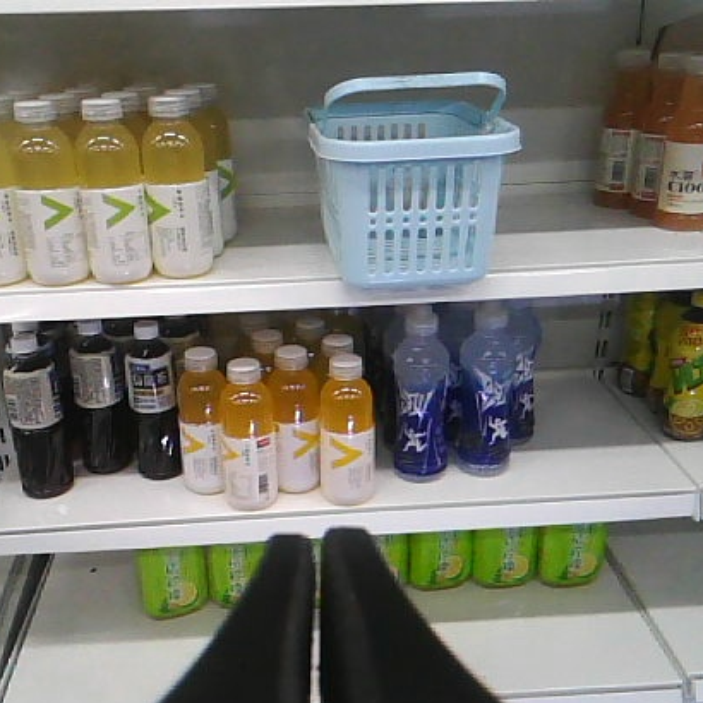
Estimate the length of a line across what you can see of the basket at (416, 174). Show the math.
Real size ≈ 20.4 cm
Endpoints: (410, 75), (423, 286)
Size in pixels = √((423 − 410)² + (286 − 75)²) = 211 px
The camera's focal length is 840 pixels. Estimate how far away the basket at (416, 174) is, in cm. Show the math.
Distance from the camera = focal length × real size ÷ size in pixels = 840 × 20.4 ÷ 211 = 81.2 cm
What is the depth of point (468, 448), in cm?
109.3
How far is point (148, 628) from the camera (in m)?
1.225
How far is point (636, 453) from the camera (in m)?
1.143
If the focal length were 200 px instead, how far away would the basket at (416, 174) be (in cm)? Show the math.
Distance from the camera = focal length × real size ÷ size in pixels = 200 × 20.4 ÷ 211 = 19.3 cm
